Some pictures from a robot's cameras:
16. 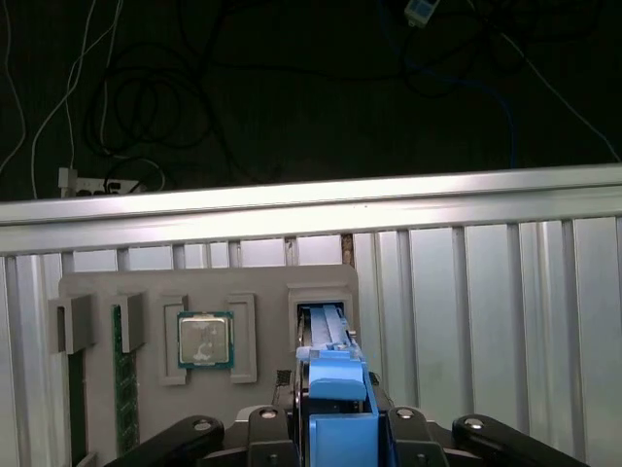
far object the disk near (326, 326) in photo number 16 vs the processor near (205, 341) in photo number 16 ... The processor
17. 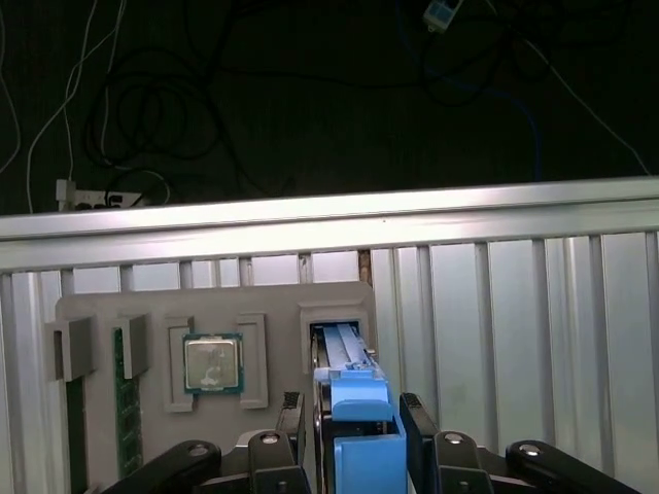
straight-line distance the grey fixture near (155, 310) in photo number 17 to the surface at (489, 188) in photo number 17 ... 234 mm
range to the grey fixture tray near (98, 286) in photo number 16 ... 264 mm
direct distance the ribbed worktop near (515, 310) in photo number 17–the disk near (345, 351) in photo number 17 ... 153 mm
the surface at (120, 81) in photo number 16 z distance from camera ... 1092 mm
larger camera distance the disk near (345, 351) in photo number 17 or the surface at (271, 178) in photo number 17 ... The surface at (271, 178) in photo number 17
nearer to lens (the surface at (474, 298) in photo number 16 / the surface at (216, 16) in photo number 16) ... The surface at (474, 298) in photo number 16
